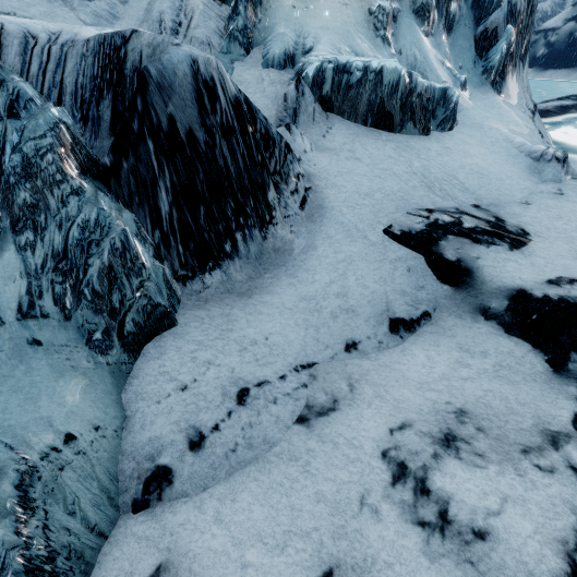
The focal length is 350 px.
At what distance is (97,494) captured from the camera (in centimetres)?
301

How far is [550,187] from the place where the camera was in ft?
27.2

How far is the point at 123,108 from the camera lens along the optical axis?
427 cm

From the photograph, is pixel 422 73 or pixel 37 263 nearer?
pixel 37 263

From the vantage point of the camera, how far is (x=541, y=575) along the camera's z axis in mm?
2587

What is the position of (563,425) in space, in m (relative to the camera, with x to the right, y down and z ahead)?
(2.67, 1.33, 3.43)

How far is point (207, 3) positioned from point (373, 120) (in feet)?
17.8

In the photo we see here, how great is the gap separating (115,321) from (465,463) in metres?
3.56

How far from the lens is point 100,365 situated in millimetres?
3383

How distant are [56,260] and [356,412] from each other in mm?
3337

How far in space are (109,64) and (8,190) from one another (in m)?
2.22

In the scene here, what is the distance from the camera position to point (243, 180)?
4.97 metres

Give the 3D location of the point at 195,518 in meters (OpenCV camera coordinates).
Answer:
(-0.79, 1.97, 3.07)

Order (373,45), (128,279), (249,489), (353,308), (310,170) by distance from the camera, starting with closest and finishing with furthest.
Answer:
(249,489) → (128,279) → (353,308) → (310,170) → (373,45)

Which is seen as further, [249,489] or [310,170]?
[310,170]

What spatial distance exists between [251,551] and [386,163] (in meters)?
7.27

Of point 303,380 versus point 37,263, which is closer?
point 37,263

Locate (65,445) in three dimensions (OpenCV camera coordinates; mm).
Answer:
(-1825, 1283, 2916)

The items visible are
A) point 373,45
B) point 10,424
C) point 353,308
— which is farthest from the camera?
point 373,45

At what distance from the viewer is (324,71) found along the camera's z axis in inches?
309

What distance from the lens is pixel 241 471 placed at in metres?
3.36

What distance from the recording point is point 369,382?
4049mm

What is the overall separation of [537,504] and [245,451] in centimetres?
252
